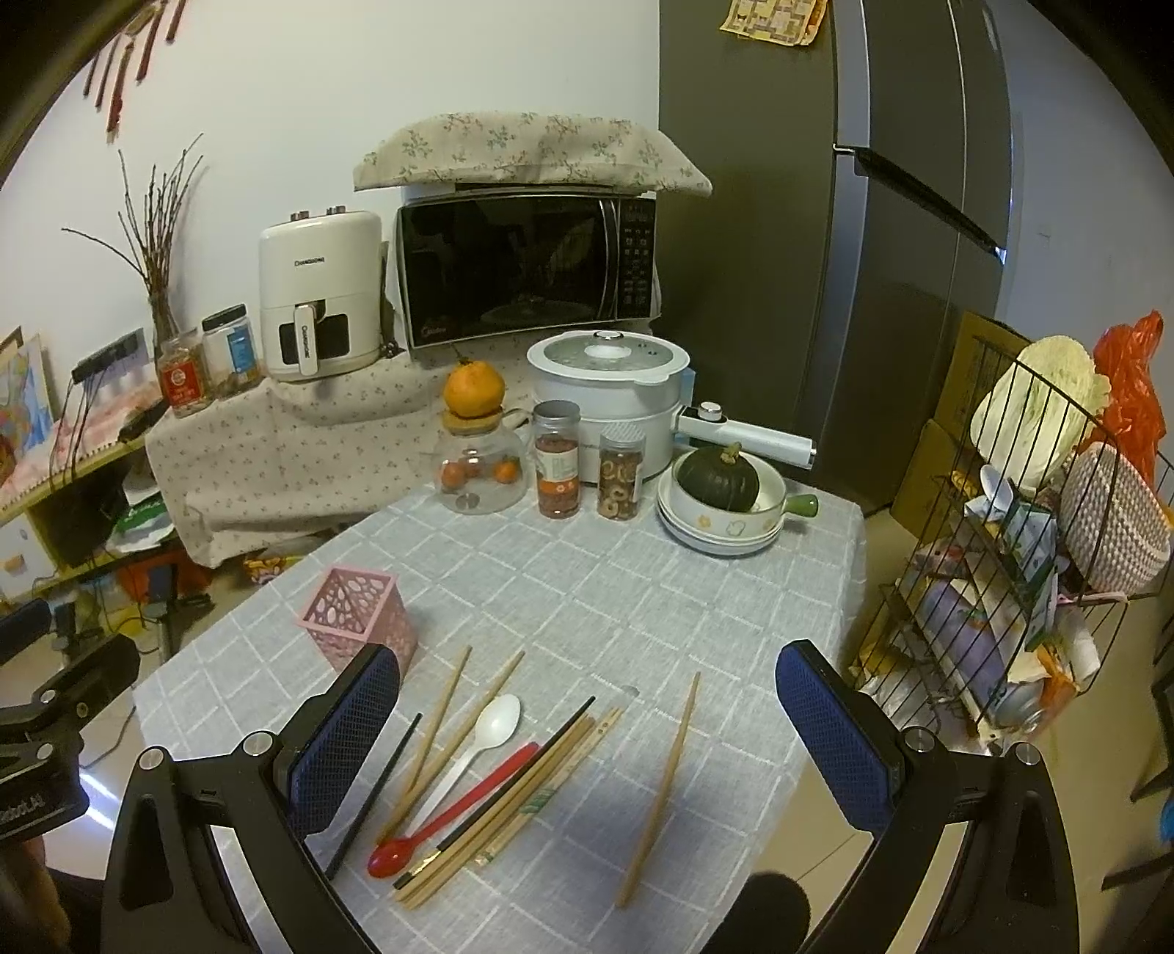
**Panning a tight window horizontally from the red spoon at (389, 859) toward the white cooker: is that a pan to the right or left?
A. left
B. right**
B

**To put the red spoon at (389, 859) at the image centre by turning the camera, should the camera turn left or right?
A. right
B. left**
B

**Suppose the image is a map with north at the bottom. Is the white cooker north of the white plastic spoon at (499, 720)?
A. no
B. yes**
A

